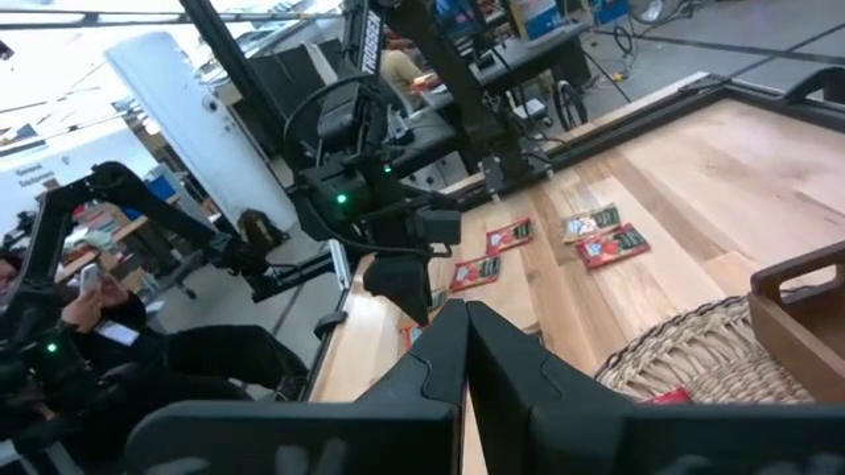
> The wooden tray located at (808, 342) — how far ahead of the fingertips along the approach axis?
About 13.5 centimeters, forward only.
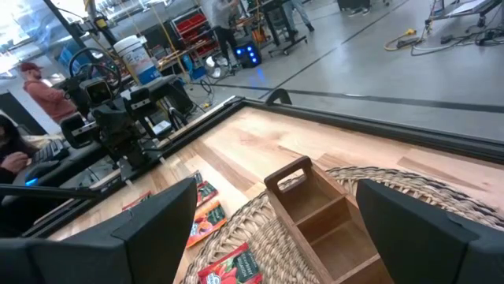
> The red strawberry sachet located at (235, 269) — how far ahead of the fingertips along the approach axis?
About 15.2 centimeters, forward only.
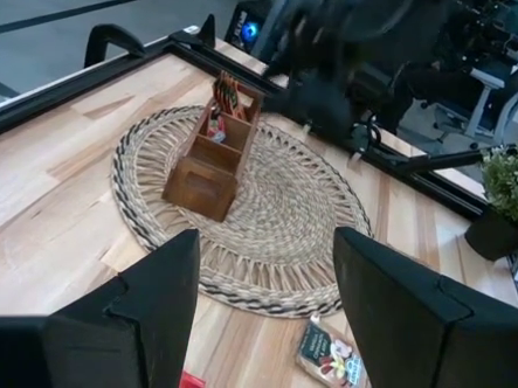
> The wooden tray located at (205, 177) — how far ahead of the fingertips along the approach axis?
About 30.2 centimeters, forward only.
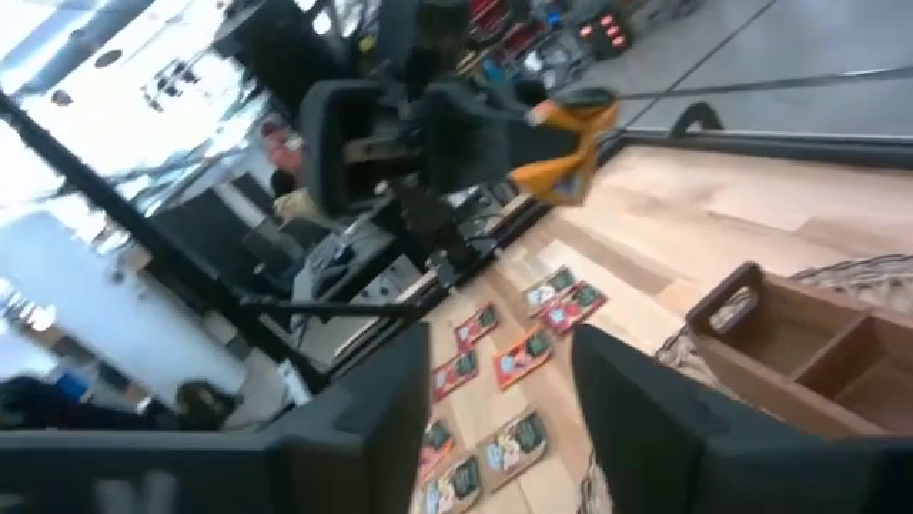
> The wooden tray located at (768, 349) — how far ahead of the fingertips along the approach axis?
About 21.1 centimeters, forward only.
